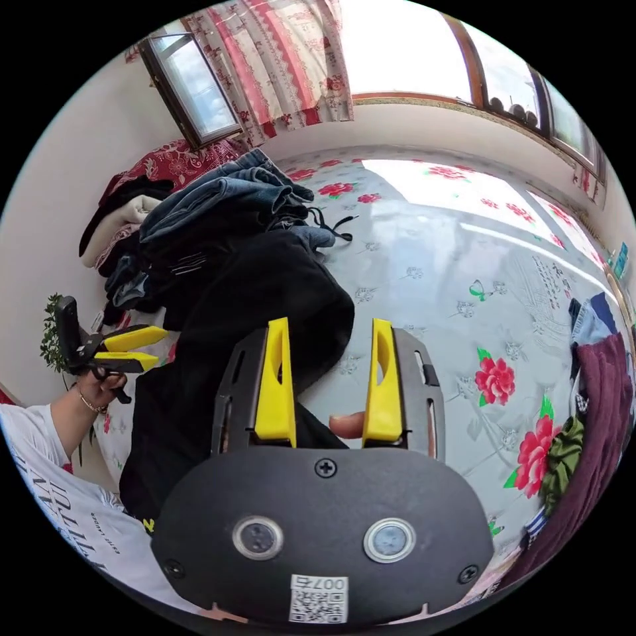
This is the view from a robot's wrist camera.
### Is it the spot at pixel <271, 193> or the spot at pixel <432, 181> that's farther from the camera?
spot at pixel <432, 181>

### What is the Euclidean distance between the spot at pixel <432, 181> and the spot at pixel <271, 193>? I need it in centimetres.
70.6

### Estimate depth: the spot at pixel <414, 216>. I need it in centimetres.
42.3

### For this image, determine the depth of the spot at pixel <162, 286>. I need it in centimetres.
31.1

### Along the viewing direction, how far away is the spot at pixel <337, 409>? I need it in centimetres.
24.6

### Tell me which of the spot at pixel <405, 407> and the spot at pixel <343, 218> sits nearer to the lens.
spot at pixel <405, 407>

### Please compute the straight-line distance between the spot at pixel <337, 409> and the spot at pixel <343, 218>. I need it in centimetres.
49.2

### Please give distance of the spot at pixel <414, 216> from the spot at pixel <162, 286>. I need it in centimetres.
65.0

